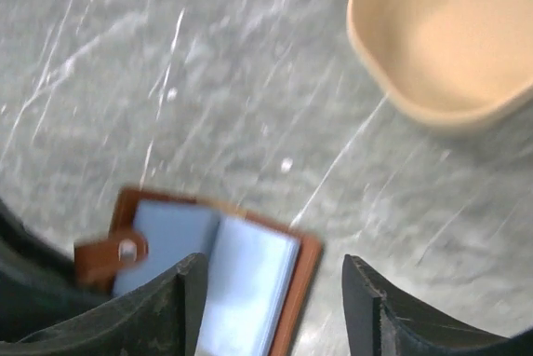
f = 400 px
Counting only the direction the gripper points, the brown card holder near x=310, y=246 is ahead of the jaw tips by 6 centimetres.
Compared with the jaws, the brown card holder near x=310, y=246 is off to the right.
